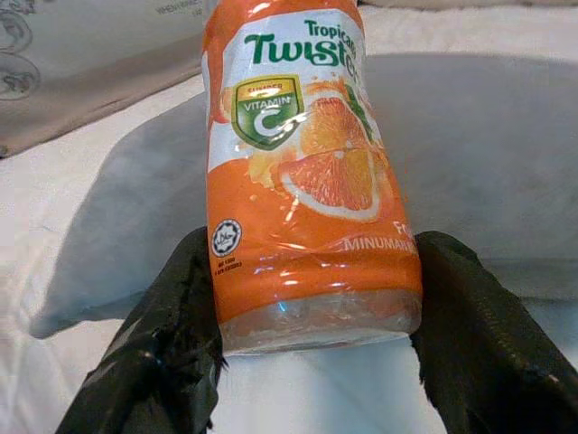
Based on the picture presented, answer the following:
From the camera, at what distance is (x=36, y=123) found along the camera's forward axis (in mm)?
615

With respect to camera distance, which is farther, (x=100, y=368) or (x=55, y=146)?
(x=55, y=146)

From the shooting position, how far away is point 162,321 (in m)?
0.062

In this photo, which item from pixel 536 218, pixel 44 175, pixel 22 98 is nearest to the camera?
pixel 536 218

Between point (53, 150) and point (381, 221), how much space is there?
63.8 cm

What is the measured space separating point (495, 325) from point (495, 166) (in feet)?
0.420

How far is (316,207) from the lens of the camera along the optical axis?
0.072 meters

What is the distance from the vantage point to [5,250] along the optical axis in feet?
1.296

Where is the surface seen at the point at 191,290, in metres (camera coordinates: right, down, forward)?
(-0.019, 0.015, 0.070)

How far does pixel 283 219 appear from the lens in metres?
0.072

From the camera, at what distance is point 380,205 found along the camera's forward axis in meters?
0.077

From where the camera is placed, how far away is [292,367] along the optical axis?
0.238m

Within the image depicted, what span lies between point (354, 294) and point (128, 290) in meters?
0.155

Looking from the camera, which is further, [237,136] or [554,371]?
[237,136]

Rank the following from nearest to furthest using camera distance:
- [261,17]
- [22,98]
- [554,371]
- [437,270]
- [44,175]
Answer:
[554,371] → [437,270] → [261,17] → [44,175] → [22,98]

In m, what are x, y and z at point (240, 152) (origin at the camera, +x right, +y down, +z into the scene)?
(-0.011, -0.014, 0.083)

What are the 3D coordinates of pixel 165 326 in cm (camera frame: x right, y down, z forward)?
(-2.1, 1.9, 6.1)

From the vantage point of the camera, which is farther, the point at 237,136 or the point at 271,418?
the point at 271,418

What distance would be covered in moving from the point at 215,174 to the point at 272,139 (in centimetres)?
1.6

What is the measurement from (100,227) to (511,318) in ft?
0.619

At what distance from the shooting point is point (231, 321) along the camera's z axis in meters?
0.072

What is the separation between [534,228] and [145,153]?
19.8 centimetres

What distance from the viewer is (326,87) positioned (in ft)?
0.290
